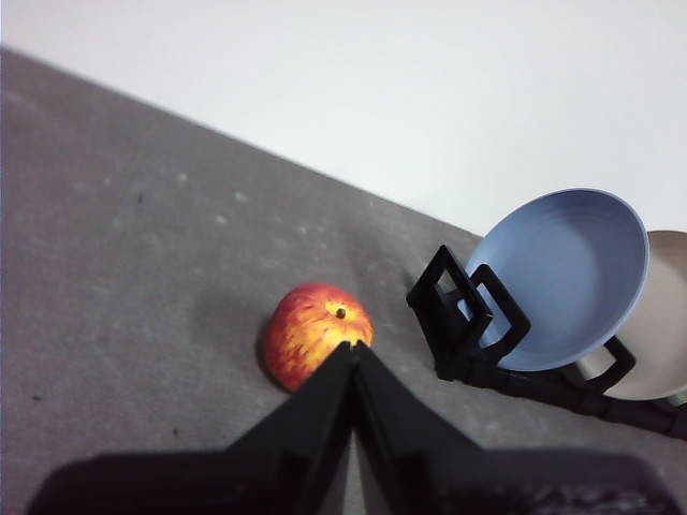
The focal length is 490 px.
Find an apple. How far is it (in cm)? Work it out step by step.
Pixel: (315, 333)
Opposite edges: (261, 358), (357, 301)
Apparent size = √((357 - 261)² + (358 - 301)²) = 112 px
Real size ≈ 7.9 cm
Depth = focal length · real size / apparent size = 490 · 7.9 / 112 = 34.6 cm
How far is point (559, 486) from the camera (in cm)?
5.2
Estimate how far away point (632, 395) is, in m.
0.499
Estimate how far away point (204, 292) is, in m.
0.392
